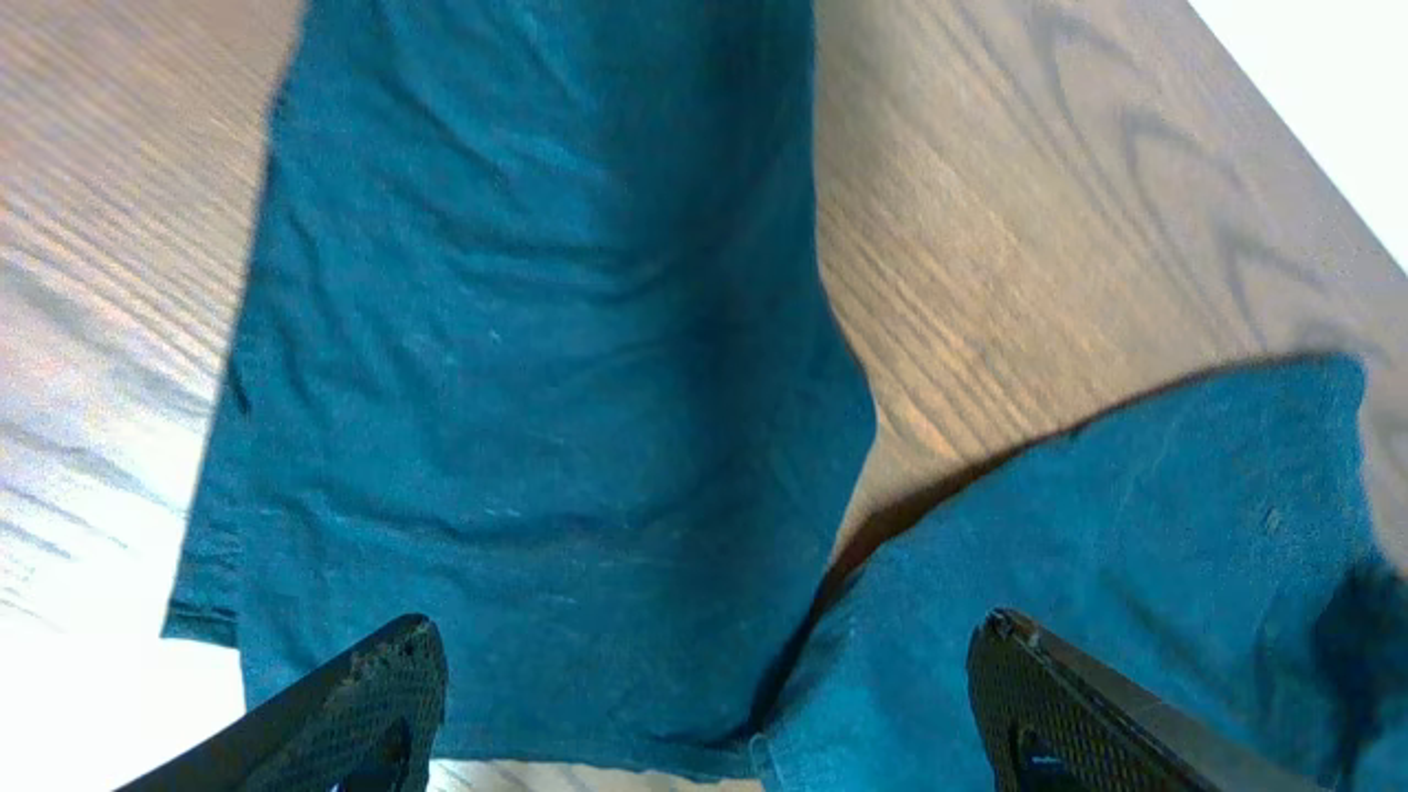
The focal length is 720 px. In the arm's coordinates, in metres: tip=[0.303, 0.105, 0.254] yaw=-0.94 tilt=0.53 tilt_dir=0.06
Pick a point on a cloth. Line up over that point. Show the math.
Cloth: pixel (540, 441)
Going straight down, the gripper lands at: (540, 457)
Gap right in the image: about 0.000 m
Gap up in the image: about 0.009 m
Image right, in the arm's axes = (cos(yaw), sin(yaw)) = (cos(-0.94), sin(-0.94)) = (0.590, -0.808)
Image up, in the arm's axes = (-sin(yaw), cos(yaw)) = (0.808, 0.590)
Move = gap right * image right + gap up * image up = 0.000 * (0.590, -0.808) + 0.009 * (0.808, 0.590) = (0.007, 0.005) m
Goal = tip + move = (0.303, 0.105) + (0.007, 0.005) = (0.310, 0.110) m
Distance to move = sqrt(0.007^2 + 0.005^2) = 0.009 m
Lined up already (within 0.02 m)? 0.009 < 0.02, so yes
